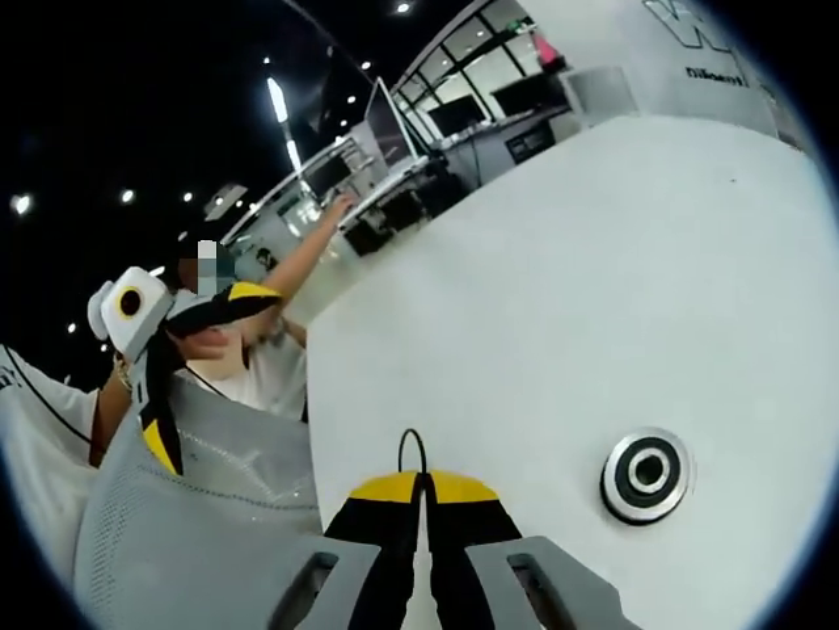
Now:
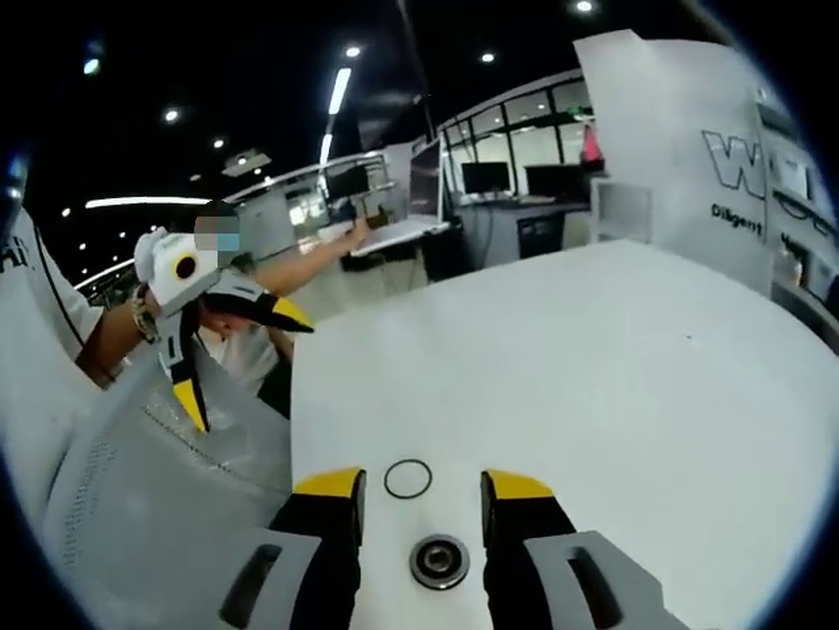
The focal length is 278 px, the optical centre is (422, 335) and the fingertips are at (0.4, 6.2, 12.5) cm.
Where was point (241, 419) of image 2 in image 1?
[250, 441]
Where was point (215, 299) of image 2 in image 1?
[177, 322]
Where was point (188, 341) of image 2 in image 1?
[162, 380]
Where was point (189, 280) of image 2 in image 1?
[140, 314]
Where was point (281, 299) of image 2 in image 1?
[238, 286]
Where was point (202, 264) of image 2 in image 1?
[146, 292]
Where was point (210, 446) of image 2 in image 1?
[224, 482]
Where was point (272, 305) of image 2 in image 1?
[227, 294]
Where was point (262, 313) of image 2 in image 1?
[224, 308]
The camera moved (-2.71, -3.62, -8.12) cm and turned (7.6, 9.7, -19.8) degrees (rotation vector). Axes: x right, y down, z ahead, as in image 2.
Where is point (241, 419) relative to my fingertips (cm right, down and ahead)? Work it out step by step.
Same point in image 1: (250, 441)
Lens distortion: significant, but it mostly cancels in the depth
Without the rotation = (250, 441) rotated by (-7.6, -9.7, 19.8) degrees = (125, 416)
Parallax in x = 125 - 241 = -116 px
Pixels from centre = 125 - 422 = -297 px
Depth = (focal length * move right - pixels from centre * move ahead) / parallax = (278 * (-2.71) - (-297) * (-8.12)) / (-116) = (-753.38 - 2411.64) / (-116) = -3165.02 / (-116) = 27.3 cm
Right of the camera ~ -21.9 cm
Down from the camera ~ 10.1 cm
From the fingertips = (right, down, depth) - fingertips = (-21.9, 10.1, 27.3) - (0.4, 6.2, 12.5) = (-22.3, 3.9, 14.8) cm
Between the fingers? no
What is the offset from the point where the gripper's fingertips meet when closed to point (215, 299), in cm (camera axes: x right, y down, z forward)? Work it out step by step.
Same point in image 1: (177, 322)
Lens distortion: too large to triangulate
Depth ~ 22.4 cm
Right of the camera ~ -21.2 cm
Down from the camera ~ -3.7 cm
From the fingertips = (right, down, depth) - fingertips = (-21.2, -3.7, 22.4) - (0.4, 6.2, 12.5) = (-21.6, -9.9, 9.9) cm
Between the fingers? no
